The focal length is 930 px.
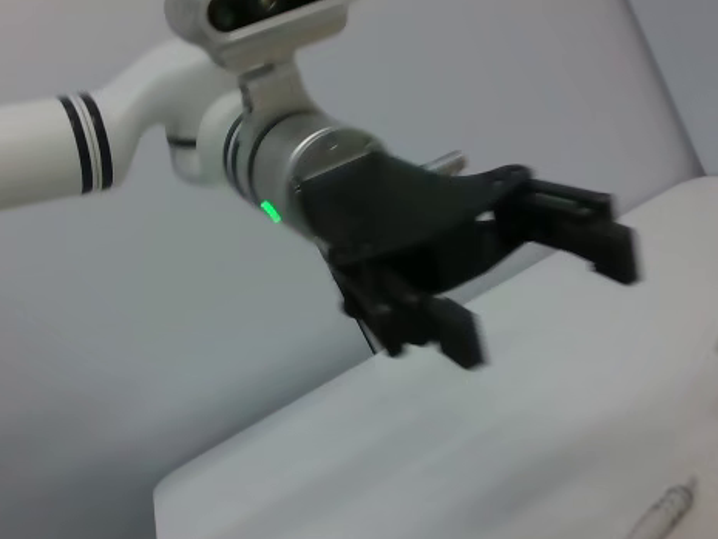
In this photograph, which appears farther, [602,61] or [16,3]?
[602,61]

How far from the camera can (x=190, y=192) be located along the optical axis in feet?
2.70

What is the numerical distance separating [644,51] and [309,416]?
0.47 m

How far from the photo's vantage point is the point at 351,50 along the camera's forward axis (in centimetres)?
84.8

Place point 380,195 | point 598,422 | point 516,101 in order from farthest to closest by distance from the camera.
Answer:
point 516,101 → point 598,422 → point 380,195

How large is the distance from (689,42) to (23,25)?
569mm

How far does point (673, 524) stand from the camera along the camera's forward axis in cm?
43.0

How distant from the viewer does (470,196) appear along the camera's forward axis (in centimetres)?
41.9

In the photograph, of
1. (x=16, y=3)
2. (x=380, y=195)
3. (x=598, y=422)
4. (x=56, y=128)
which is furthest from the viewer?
(x=16, y=3)

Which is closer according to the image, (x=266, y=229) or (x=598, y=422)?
(x=598, y=422)

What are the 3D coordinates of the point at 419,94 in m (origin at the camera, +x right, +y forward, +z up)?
(0.055, 0.867, 0.161)

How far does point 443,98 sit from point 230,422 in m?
0.36

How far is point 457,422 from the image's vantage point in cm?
64.6

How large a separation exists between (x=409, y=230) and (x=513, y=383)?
0.29 meters

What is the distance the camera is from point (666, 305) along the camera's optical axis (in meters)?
0.67

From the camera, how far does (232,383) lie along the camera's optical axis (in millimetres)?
848

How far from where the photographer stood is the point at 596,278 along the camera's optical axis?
31.00 inches

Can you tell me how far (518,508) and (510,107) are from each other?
1.564ft

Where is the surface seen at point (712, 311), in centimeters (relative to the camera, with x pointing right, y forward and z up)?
(23.1, 62.7, -2.8)

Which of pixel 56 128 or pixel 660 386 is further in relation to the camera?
pixel 660 386

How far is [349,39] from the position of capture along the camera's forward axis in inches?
33.34

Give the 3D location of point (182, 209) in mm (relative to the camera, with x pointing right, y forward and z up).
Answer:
(-156, 822, 53)

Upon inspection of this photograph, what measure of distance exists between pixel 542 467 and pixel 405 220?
203mm
